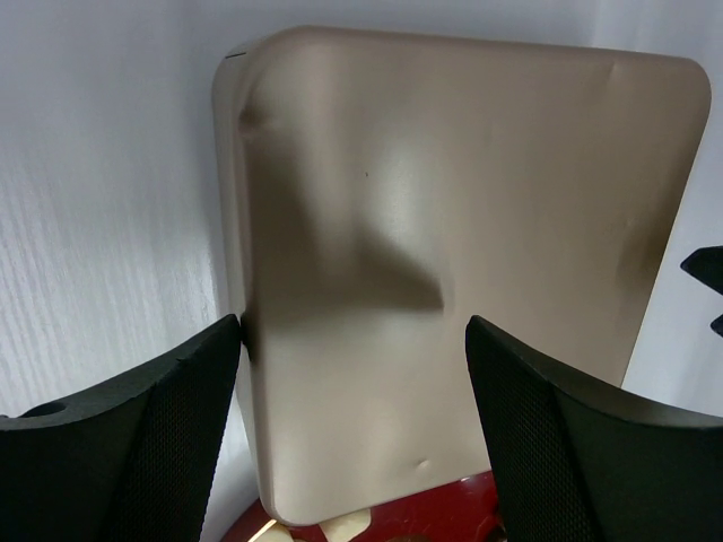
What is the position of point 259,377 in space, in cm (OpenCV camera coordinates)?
(-3.4, 3.4, 14.4)

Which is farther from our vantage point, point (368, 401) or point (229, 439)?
point (229, 439)

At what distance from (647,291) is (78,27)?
0.814 feet

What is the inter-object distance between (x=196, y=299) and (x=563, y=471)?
0.521 feet

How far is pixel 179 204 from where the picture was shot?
0.575ft

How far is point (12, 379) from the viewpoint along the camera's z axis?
17.7cm

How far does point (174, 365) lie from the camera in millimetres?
100

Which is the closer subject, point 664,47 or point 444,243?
point 444,243

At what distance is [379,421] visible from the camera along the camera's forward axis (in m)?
0.168

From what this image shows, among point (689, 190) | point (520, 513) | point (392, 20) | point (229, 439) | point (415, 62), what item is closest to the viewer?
point (520, 513)

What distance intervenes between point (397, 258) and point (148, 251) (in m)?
0.103

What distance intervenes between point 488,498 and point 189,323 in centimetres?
27.1

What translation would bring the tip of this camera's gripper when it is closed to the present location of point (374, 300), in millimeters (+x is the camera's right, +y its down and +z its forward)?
(7, -9, -3)

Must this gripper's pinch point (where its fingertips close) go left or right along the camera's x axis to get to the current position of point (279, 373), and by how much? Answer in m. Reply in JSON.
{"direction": "left", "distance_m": 0.024}

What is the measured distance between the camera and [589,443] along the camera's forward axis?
71 millimetres

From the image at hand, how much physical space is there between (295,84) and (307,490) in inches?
5.62

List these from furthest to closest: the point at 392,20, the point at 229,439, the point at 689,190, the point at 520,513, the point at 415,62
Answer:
the point at 689,190 → the point at 229,439 → the point at 392,20 → the point at 415,62 → the point at 520,513

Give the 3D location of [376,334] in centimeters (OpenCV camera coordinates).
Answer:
(0.5, 2.1, 15.2)

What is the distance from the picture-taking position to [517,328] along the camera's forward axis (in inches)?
6.98

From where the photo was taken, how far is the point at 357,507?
0.601 ft

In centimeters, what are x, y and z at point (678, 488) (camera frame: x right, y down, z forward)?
(4.0, 2.7, 5.6)

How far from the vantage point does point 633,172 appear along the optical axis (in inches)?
6.69

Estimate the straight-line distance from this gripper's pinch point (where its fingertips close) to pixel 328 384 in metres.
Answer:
0.022

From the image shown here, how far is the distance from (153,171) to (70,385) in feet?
0.325

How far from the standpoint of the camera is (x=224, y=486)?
0.238 m

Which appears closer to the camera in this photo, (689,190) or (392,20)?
(392,20)

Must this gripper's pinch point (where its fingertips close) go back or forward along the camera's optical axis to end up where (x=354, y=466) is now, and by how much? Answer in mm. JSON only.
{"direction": "forward", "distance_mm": 23}
